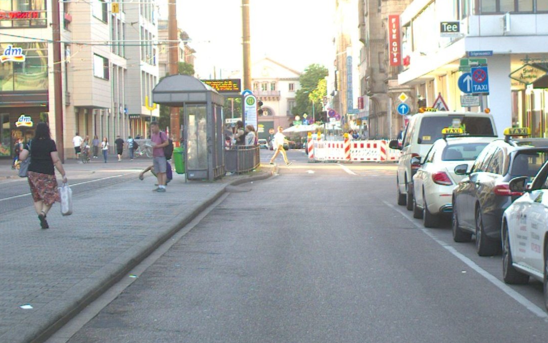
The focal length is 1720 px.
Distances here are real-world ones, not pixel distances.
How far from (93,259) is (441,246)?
6203 mm

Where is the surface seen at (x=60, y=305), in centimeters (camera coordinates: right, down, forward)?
(-176, 110, 1428)

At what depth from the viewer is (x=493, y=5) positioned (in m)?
61.2

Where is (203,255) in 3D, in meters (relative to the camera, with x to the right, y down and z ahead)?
(-0.91, 1.08, 22.28)

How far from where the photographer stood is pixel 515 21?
6098cm

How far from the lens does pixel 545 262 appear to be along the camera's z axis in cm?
1554

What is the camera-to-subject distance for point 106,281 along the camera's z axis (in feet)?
54.4

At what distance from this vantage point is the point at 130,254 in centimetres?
2037

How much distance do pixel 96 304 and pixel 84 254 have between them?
5601 millimetres

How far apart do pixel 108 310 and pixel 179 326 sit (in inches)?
60.4

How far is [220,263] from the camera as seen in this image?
815 inches

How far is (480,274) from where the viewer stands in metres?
19.0

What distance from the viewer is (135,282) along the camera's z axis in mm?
18151

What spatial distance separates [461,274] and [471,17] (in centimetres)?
5004

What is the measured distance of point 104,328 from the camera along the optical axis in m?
13.8

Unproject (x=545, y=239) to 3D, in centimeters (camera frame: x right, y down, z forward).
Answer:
(246, 62, 1560)
